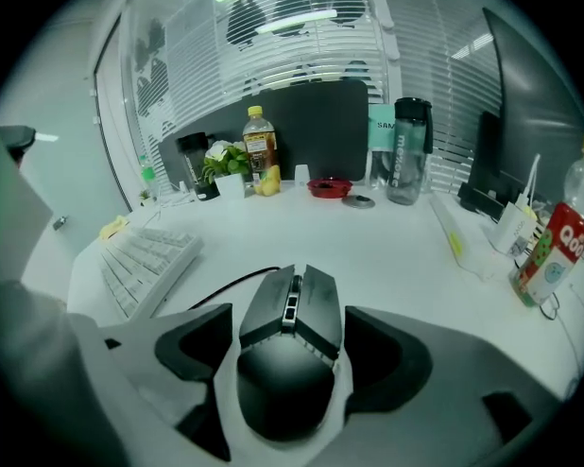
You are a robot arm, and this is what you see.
Compute the norm of the vector from point <394, 179> to the white desk at <394, 253>. (Unit: centimetres)
Answer: 17.1
Compute the norm of the vector from point <266, 301> to point <242, 104>. (Unit: centimetres)
Answer: 44.9
Compute the norm of the vector from point <179, 266> to point <377, 229>. (Unit: centimetres)
Answer: 27.0
Compute the norm of the vector from point <311, 173> to point <317, 185>. (Unit: centimetres)
Answer: 5.6
I'm trying to figure out how much farther back point <179, 266> is than point <266, 301>. Any idea? (Unit: centimetres)
Answer: 4.6
In this picture, how far from the camera is point <394, 179>? (Unit: centimetres)
Answer: 23.4
